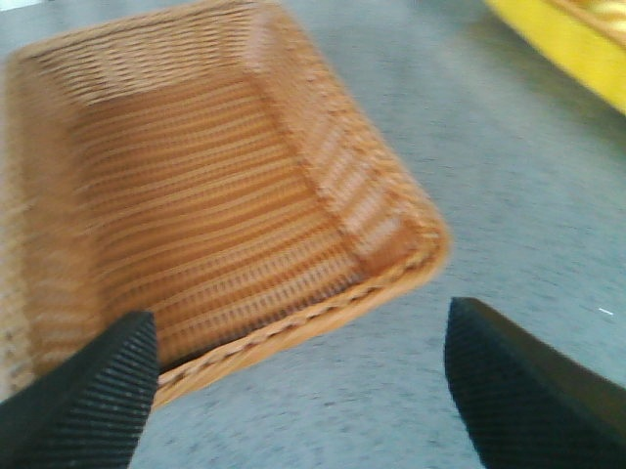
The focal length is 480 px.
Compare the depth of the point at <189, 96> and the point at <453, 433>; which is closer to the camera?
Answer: Looks like the point at <453, 433>.
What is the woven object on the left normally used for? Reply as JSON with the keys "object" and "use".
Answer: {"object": "basket", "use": "holding, storing or carrying items"}
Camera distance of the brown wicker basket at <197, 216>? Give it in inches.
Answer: 14.0 inches or so.
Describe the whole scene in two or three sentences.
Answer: An empty brown woven basket with a rectangular shape sits on a grey, speckled surface. Part of a bright yellow object shows in the top right corner. Two dark, blurry gripper fingers reach in from the bottom left and bottom right.
